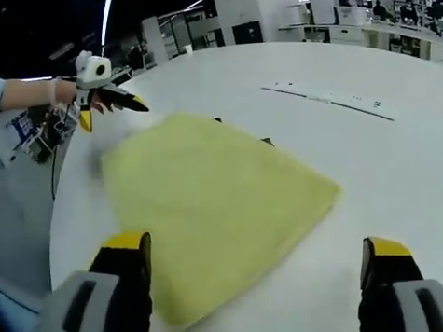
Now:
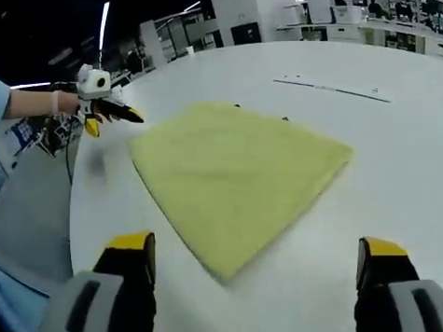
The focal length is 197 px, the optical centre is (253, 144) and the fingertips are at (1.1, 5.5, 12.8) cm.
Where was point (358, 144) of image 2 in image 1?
[350, 174]
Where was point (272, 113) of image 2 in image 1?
[256, 131]
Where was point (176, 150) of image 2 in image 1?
[149, 171]
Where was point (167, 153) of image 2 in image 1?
[139, 173]
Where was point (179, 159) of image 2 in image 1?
[149, 184]
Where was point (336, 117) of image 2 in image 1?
[327, 139]
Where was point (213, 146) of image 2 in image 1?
[185, 171]
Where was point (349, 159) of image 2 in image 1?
[336, 201]
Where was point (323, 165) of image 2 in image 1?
[306, 206]
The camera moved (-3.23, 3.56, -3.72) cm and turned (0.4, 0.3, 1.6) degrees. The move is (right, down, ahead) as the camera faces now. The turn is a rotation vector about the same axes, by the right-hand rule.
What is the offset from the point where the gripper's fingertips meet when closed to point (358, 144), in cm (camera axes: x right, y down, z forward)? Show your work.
Match in image 1: (350, 174)
Lens distortion: too large to triangulate
Estimated depth ~ 23.5 cm
Right of the camera ~ 14.0 cm
Down from the camera ~ -0.1 cm
From the fingertips = (right, down, depth) - fingertips = (14.0, -0.1, 23.5) - (1.1, 5.5, 12.8) = (12.9, -5.6, 10.7) cm
Between the fingers? no
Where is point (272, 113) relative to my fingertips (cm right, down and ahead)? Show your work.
Match in image 1: (256, 131)
Lens distortion: small
Without the rotation = (256, 131) rotated by (-0.4, -0.3, -1.6) degrees = (255, 132)
Parallax in y = 132 - 113 = 19 px
Pixels from centre = 132 - 144 = -12 px
Depth = (focal length * move down - pixels from centre * move ahead) / parallax = (197 * 3.56 - (-12) * (-3.72)) / 19 = (701.32 - 44.64) / 19 = 656.68 / 19 = 34.6 cm
Right of the camera ~ 3.5 cm
Down from the camera ~ -5.6 cm
From the fingertips = (right, down, depth) - fingertips = (3.5, -5.6, 34.6) - (1.1, 5.5, 12.8) = (2.4, -11.1, 21.8) cm
Between the fingers? no
